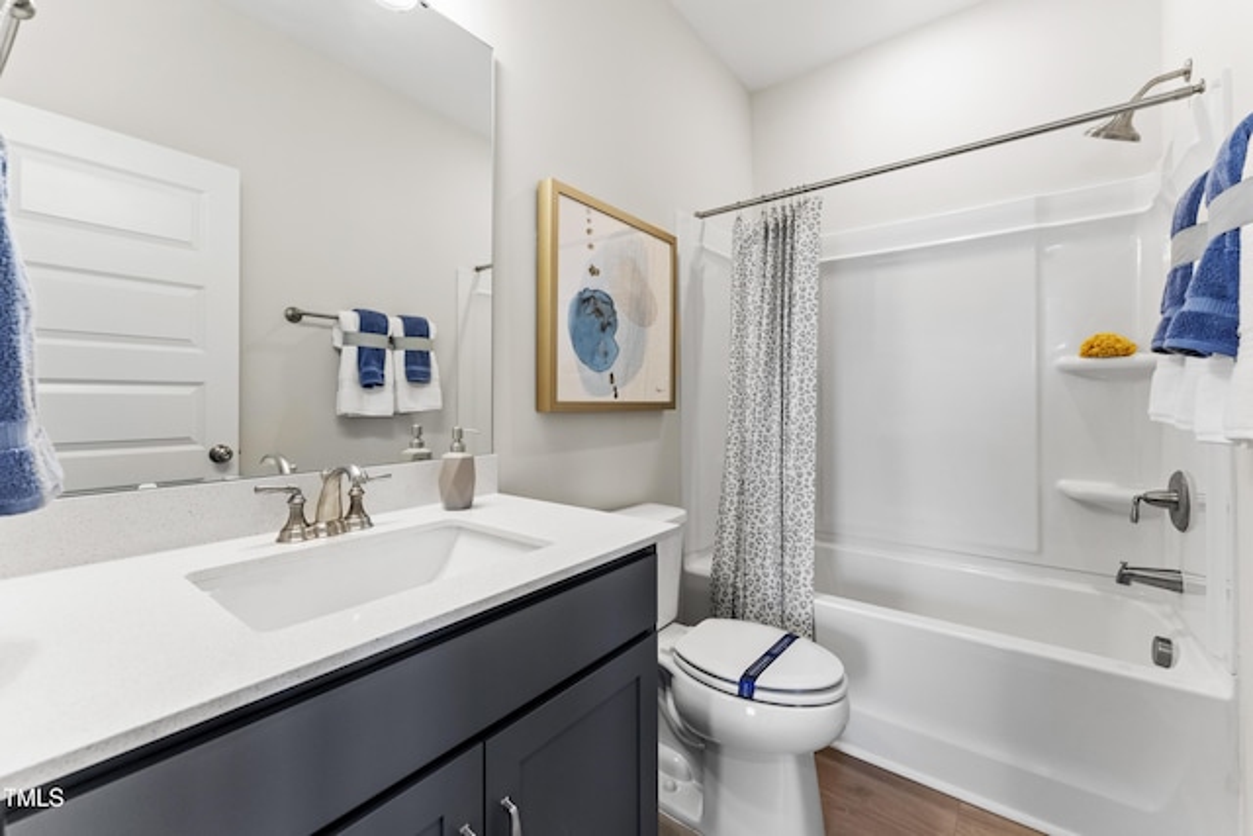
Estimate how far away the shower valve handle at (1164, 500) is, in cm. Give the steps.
Opposite edges: (1130, 507), (1191, 507)
True size ≈ 16.6 cm
Apparent size = 1191 - 1130 = 61 px
Focal length ≈ 530 px
Depth = focal length * true size / apparent size = 530 * 16.6 / 61 = 144.2 cm
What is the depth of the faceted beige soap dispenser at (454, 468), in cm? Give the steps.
Opposite edges: (456, 426), (456, 510)
True size ≈ 18.9 cm
Apparent size = 510 - 426 = 84 px
Depth = focal length * true size / apparent size = 530 * 18.9 / 84 = 119.2 cm
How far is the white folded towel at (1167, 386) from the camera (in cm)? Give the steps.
Opposite edges: (1167, 355), (1164, 423)
True size ≈ 13.3 cm
Apparent size = sqrt((1167 - 1164)^2 + (423 - 355)^2) = 68 px
Depth = focal length * true size / apparent size = 530 * 13.3 / 68 = 103.7 cm
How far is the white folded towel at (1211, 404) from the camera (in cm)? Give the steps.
Opposite edges: (1215, 356), (1211, 442)
True size ≈ 13.4 cm
Apparent size = sqrt((1215 - 1211)^2 + (442 - 356)^2) = 86 px
Depth = focal length * true size / apparent size = 530 * 13.4 / 86 = 82.6 cm
